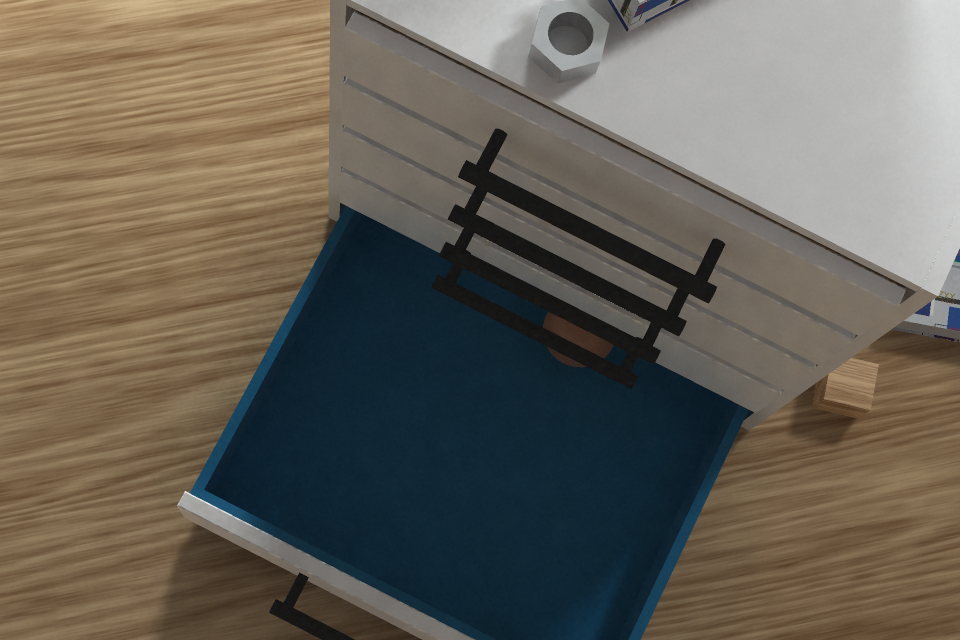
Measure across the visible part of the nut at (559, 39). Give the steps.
Physical size ≈ 3.8 cm
Edges: (534, 33), (602, 50)
Size in the image = √((602 - 534)² + (50 - 33)²) = 70 px
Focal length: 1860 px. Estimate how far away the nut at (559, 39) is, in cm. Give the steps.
Depth = focal length · physical size / size in the image = 1860 · 3.8 / 70 = 101.0 cm
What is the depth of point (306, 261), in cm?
146.4
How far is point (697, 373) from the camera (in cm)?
133.8
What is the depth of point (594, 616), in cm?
140.9
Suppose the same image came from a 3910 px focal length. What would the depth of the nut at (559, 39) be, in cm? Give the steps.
Depth = focal length · physical size / size in the image = 3910 · 3.8 / 70 = 212.3 cm
